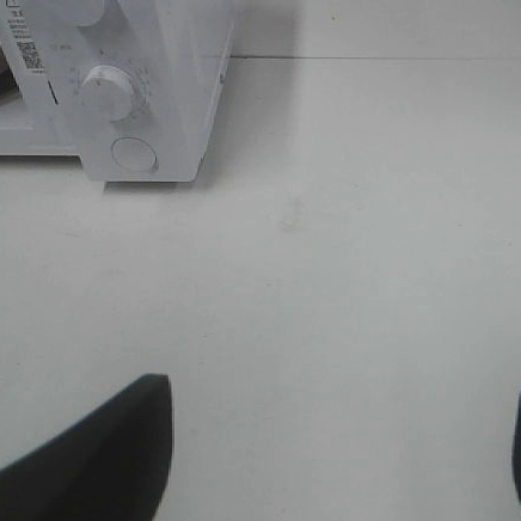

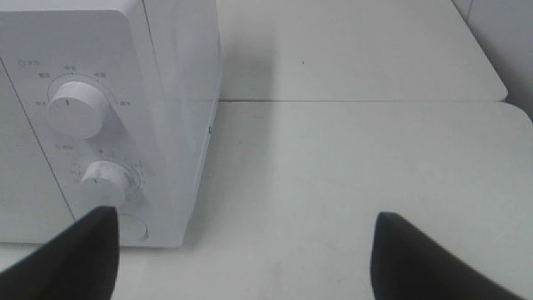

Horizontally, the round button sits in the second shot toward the left.
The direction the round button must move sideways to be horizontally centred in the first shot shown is right.
